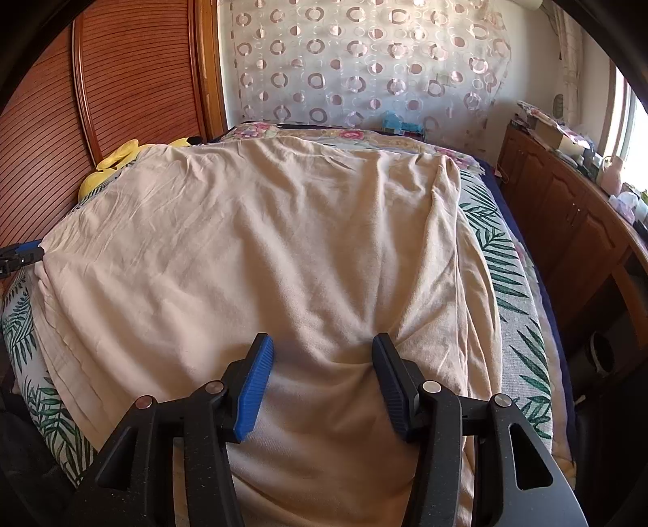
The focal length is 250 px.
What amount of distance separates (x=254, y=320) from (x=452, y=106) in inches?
81.09

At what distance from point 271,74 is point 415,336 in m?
2.26

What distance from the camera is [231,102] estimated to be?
5.874 ft

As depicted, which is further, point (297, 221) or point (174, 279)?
point (297, 221)

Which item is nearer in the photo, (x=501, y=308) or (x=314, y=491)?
(x=314, y=491)

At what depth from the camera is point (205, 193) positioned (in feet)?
0.68

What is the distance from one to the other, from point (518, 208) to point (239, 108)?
2.40 m

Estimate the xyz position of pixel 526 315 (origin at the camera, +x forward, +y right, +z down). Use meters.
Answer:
(0.133, 0.146, 0.028)

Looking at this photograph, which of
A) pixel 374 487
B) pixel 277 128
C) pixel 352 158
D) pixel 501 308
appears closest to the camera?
pixel 374 487

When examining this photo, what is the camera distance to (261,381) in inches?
3.64

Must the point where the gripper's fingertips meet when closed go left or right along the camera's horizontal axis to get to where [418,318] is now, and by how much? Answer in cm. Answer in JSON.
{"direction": "right", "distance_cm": 4.9}

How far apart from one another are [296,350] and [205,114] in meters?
1.51

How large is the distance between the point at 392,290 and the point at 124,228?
241 mm

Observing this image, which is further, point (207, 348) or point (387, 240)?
point (387, 240)

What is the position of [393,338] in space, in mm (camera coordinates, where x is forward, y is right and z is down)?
(116, 34, 31)

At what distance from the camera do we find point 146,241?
0.565 feet

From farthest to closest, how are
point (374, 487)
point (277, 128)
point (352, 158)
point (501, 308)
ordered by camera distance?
point (277, 128)
point (352, 158)
point (501, 308)
point (374, 487)

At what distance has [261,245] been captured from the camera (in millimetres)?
159

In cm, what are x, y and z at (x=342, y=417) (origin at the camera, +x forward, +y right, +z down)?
(9.4, 0.8, 6.0)

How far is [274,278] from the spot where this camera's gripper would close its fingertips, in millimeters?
46

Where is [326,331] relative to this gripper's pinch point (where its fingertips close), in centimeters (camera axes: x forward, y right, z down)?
(-1.0, 0.1, -0.9)

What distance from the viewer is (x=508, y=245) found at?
0.18 meters

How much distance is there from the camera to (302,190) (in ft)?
0.65

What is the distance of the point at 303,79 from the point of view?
1.55 meters

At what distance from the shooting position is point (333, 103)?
1.66 meters

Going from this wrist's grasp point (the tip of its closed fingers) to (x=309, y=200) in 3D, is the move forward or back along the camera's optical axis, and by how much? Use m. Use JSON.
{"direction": "forward", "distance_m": 0.062}

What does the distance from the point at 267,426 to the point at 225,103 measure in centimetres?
253.0
